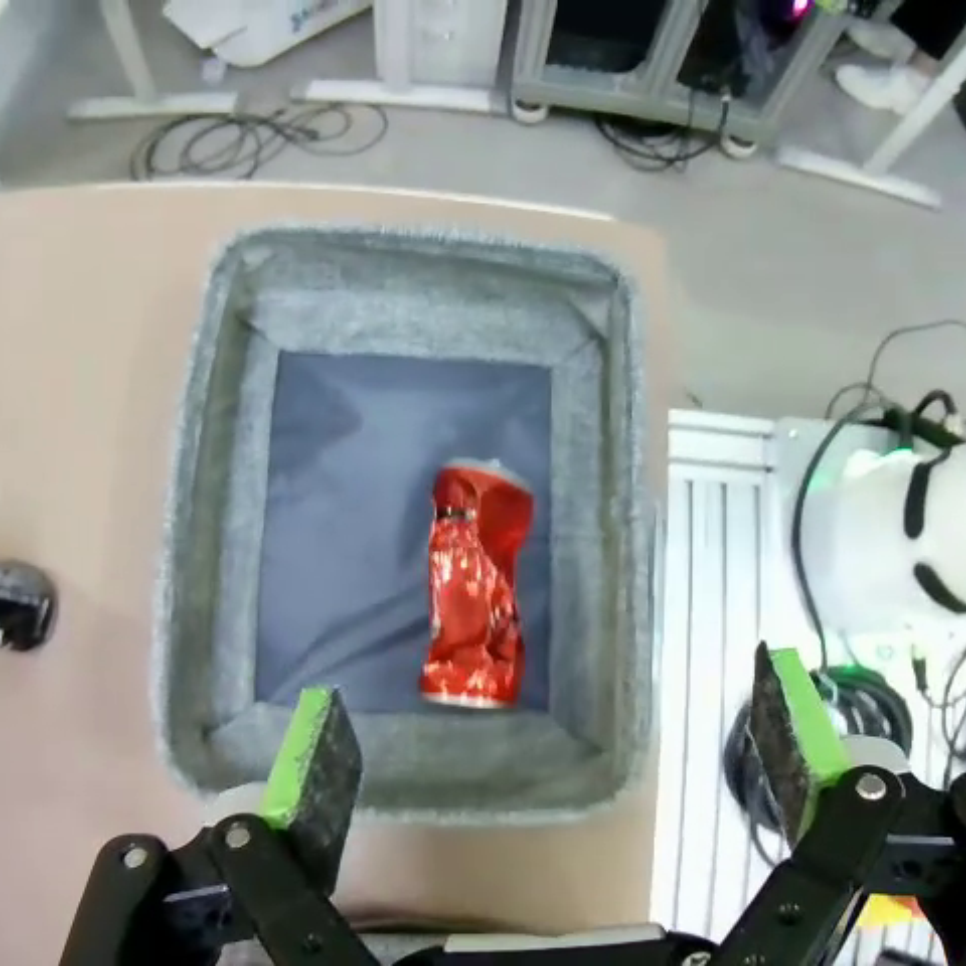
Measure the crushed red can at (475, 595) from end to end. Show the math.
Real size ≈ 12.1 cm
Edges: (469, 707), (484, 464)
Size in pixels = √((484 − 469)² + (707 − 464)²) = 243 px
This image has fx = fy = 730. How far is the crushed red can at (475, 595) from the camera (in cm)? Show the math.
Depth = focal length × real size / size in pixels = 730 × 12.1 / 243 = 36.3 cm
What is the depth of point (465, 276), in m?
0.386
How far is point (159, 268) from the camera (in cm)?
41.7
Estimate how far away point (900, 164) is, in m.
1.629
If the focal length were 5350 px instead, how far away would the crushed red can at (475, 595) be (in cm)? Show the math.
Depth = focal length × real size / size in pixels = 5350 × 12.1 / 243 = 266.4 cm
